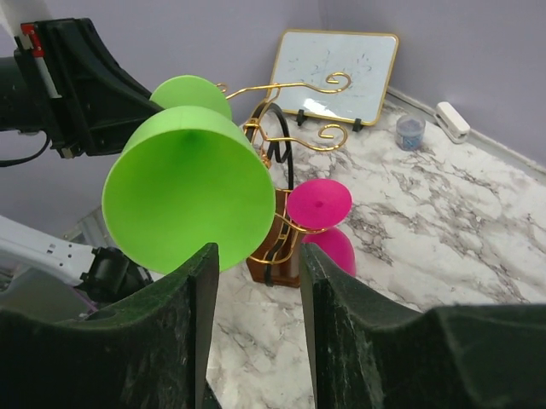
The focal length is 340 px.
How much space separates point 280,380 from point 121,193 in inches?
19.23

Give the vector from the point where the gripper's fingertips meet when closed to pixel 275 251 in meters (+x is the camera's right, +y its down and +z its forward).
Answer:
(0.008, 0.062, 0.441)

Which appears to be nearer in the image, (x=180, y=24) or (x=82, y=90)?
(x=82, y=90)

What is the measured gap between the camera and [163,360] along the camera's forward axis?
0.223 ft

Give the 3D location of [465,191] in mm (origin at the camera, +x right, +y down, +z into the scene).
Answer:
(373, -29, 651)

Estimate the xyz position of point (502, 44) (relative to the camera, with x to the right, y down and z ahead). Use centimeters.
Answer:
(39.7, -28.1, 57.7)

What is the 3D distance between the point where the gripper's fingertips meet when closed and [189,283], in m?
0.06

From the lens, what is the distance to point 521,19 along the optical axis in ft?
1.74

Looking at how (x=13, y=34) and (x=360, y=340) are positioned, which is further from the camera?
(x=13, y=34)

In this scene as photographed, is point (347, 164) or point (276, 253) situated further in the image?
point (347, 164)

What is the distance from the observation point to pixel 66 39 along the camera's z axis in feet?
0.76

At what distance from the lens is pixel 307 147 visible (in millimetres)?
811

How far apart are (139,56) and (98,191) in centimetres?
34.7

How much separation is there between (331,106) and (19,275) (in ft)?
2.82

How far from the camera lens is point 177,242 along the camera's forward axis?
178 mm

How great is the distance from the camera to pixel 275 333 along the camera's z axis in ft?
1.92

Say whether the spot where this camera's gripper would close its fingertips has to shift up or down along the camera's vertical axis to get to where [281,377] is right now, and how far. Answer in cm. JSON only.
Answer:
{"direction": "down", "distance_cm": 26.1}

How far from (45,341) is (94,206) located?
0.93 meters

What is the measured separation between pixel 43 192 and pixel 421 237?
81.4 cm

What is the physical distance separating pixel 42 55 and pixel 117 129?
0.07 meters

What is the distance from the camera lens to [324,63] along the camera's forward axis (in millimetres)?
822

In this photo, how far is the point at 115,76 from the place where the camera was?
10.58 inches

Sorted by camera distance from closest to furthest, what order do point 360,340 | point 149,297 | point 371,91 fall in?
point 360,340
point 149,297
point 371,91

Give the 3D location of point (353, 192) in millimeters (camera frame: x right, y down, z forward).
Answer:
(167, -30, 711)

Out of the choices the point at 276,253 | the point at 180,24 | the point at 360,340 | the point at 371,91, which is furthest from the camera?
the point at 371,91

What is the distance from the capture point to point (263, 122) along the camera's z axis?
900 mm

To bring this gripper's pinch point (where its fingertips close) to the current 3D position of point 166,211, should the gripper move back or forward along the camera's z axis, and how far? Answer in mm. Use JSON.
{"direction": "forward", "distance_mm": 28}
